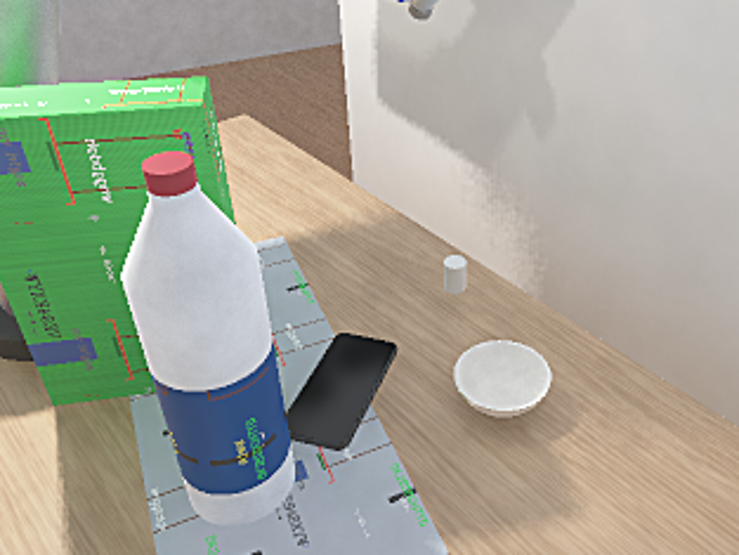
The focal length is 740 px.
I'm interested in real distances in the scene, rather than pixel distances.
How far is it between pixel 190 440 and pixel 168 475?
4.85 inches

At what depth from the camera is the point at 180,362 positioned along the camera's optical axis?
52.5 cm

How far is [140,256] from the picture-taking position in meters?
0.498

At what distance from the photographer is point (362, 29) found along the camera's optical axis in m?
1.259

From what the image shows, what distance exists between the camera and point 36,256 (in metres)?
0.656

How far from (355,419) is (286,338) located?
147mm

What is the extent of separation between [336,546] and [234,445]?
12.0 cm

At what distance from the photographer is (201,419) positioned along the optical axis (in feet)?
1.833

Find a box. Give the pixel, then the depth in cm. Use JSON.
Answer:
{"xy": [76, 211], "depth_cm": 63.4}

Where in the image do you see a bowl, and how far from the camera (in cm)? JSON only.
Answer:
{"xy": [501, 379], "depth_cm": 73.4}

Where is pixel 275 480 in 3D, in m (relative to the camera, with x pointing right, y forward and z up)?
(-0.073, 0.627, -0.164)

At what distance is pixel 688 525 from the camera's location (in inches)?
23.26

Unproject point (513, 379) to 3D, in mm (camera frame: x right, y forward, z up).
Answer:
(146, 733, -102)

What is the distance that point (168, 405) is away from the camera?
562 millimetres

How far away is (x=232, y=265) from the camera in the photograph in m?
0.505
